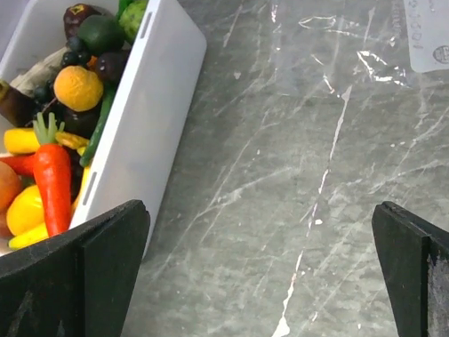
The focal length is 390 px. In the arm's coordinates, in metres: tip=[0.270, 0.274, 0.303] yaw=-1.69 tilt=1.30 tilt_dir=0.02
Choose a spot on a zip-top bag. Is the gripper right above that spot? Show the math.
Zip-top bag: at (352, 31)
Spot straight below the gripper: (394, 282)
Gap right in the image ≈ -0.016 m
Gap up in the image ≈ 0.320 m
Image right, in the arm's axes = (cos(yaw), sin(yaw)) = (cos(-1.69), sin(-1.69)) = (-0.119, -0.993)
Image up, in the arm's axes = (-sin(yaw), cos(yaw)) = (0.993, -0.119)
Move = gap right · image right + gap up · image up = -0.016 · (-0.119, -0.993) + 0.320 · (0.993, -0.119) = (0.320, -0.022) m
Goal = tip + move = (0.270, 0.274) + (0.320, -0.022) = (0.590, 0.252) m
Distance to move = √(0.320² + (-0.022)²) = 0.321 m
Lined up (within 0.02 m)? 0.321 ≥ 0.02, so no
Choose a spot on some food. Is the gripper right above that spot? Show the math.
Food: at (54, 177)
Spot straight below the gripper: (394, 282)
Gap right in the image ≈ -0.361 m
Gap up in the image ≈ 0.122 m
Image right, in the arm's axes = (cos(yaw), sin(yaw)) = (cos(-1.69), sin(-1.69)) = (-0.119, -0.993)
Image up, in the arm's axes = (-sin(yaw), cos(yaw)) = (0.993, -0.119)
Move = gap right · image right + gap up · image up = -0.361 · (-0.119, -0.993) + 0.122 · (0.993, -0.119) = (0.164, 0.344) m
Goal = tip + move = (0.270, 0.274) + (0.164, 0.344) = (0.434, 0.618) m
Distance to move = √(0.164² + 0.344²) = 0.381 m
Lined up (within 0.02 m)? 0.381 ≥ 0.02, so no
